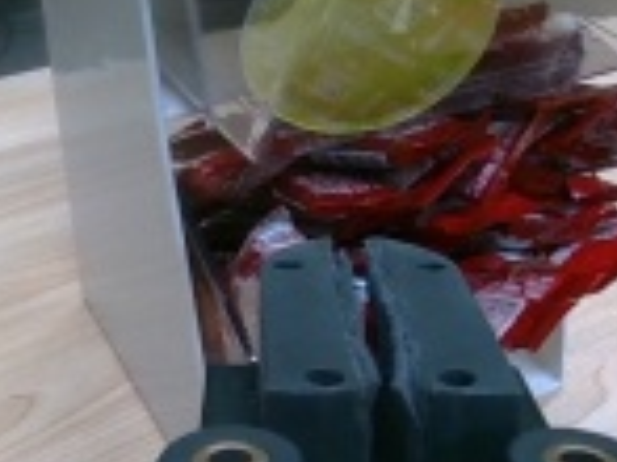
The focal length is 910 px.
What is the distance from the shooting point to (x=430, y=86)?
0.678 feet

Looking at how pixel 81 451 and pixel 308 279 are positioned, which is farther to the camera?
pixel 81 451

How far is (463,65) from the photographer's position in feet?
0.675

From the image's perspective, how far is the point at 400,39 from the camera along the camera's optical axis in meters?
0.193

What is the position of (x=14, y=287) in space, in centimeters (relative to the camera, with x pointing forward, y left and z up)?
(36.1, 11.9, -2.3)

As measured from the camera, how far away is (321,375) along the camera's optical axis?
0.084m

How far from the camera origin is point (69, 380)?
1.057 feet

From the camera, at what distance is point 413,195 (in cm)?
21.6

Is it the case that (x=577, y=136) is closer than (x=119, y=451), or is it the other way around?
(x=577, y=136)

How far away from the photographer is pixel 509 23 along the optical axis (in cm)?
20.1

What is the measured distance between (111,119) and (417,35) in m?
0.100

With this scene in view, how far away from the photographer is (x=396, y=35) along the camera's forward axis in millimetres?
191

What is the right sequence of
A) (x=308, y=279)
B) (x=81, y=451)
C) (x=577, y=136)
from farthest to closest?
(x=81, y=451), (x=577, y=136), (x=308, y=279)

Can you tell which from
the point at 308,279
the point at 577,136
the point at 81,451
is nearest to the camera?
the point at 308,279

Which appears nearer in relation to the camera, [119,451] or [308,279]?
[308,279]

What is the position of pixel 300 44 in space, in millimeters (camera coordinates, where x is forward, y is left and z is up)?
(181, 2, 37)

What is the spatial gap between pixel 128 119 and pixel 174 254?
0.038 meters

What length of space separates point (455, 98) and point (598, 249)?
6.4 centimetres

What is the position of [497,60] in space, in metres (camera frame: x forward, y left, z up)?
(0.212, -0.043, 0.039)

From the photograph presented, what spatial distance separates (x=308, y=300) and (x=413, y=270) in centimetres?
1.8

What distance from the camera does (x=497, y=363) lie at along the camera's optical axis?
0.085 metres

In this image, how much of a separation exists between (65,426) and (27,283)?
80 millimetres

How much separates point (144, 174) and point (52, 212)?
0.175 metres
